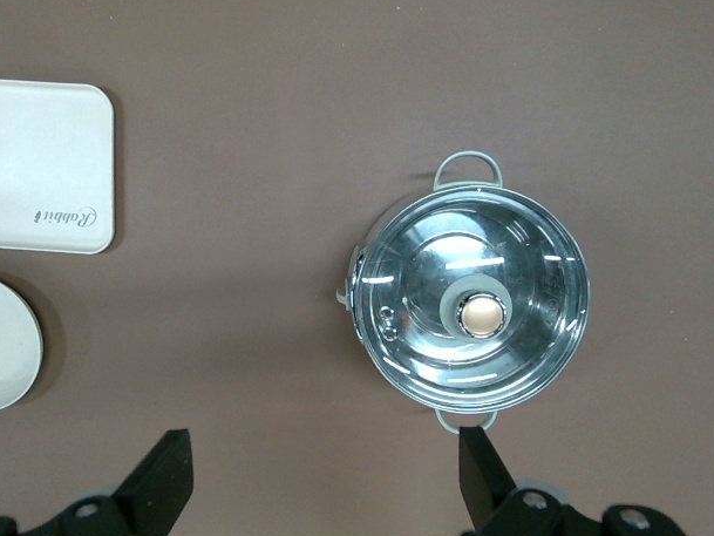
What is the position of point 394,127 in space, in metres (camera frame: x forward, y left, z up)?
(0.577, -0.048, 0.179)

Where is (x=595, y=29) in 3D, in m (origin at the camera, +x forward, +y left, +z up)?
(0.551, -0.291, 0.291)

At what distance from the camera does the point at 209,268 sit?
0.612 meters

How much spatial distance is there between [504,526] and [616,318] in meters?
0.590

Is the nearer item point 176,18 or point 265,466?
point 176,18

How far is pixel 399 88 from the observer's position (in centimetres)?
57.1

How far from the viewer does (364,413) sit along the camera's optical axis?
629mm

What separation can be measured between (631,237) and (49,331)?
0.800 metres

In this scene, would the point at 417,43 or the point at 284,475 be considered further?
the point at 284,475

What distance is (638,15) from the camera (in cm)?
54.7

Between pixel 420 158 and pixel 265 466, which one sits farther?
pixel 265 466

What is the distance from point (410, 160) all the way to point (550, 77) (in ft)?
0.650

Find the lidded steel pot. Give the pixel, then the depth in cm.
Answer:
(470, 310), 42.3 cm

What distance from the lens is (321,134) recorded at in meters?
0.582

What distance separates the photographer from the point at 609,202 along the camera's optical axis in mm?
577

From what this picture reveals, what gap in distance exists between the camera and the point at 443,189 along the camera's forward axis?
468 millimetres

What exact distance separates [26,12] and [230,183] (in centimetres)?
33.8

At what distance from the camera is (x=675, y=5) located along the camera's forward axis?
0.543 metres
